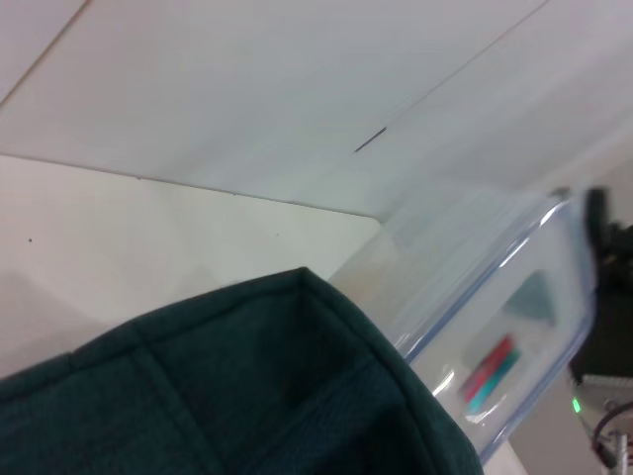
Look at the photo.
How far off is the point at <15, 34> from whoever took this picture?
31.5 centimeters.
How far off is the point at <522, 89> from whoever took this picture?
69.7 centimeters.
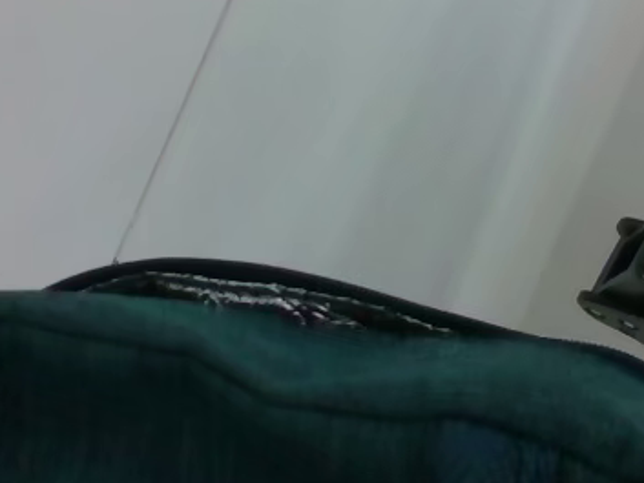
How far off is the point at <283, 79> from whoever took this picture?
72.1 centimeters.
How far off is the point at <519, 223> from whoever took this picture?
130.5 centimeters.
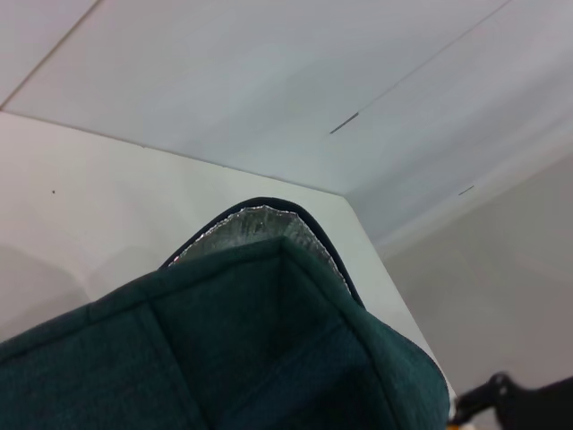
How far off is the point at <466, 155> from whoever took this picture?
99.6 centimeters.
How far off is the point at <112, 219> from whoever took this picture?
42.3 centimeters.
